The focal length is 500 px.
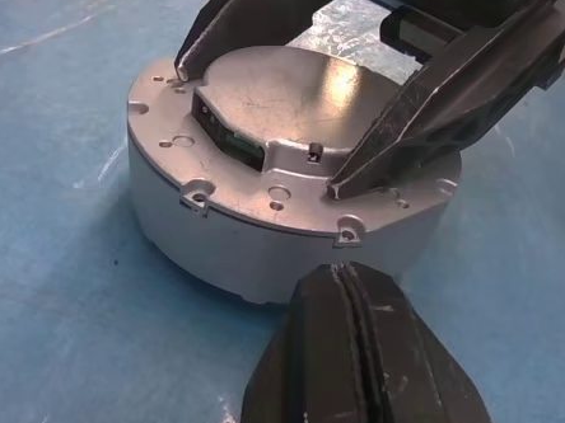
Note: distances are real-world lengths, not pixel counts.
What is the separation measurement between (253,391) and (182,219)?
0.192ft

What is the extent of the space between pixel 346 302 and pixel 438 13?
4.41 inches

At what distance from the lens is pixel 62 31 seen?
24.0 centimetres

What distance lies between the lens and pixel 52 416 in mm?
107

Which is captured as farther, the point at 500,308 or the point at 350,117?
the point at 500,308

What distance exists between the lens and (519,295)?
0.169 metres

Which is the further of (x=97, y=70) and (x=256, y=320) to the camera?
(x=97, y=70)

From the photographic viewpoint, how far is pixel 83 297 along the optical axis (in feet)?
0.426

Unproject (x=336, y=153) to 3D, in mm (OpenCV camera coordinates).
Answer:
(13, -14, 120)

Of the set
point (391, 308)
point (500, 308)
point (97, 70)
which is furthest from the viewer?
point (97, 70)

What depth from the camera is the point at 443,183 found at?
0.409ft

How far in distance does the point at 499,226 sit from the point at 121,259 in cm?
14.4

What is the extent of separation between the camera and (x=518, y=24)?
126 mm

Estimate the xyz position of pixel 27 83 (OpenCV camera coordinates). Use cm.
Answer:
(-10.3, -5.2, 20.1)

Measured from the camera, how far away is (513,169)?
0.768 feet

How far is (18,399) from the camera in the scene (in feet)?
0.353

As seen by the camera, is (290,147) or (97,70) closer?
(290,147)

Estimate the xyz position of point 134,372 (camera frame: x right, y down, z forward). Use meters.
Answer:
(-0.035, 0.039, 0.117)

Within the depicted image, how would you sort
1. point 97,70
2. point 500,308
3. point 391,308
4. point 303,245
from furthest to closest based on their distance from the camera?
1. point 97,70
2. point 500,308
3. point 303,245
4. point 391,308

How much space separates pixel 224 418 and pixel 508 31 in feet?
0.383

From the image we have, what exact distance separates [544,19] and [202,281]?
11.4cm

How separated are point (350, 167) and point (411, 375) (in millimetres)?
59

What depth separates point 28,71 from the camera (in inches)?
8.16
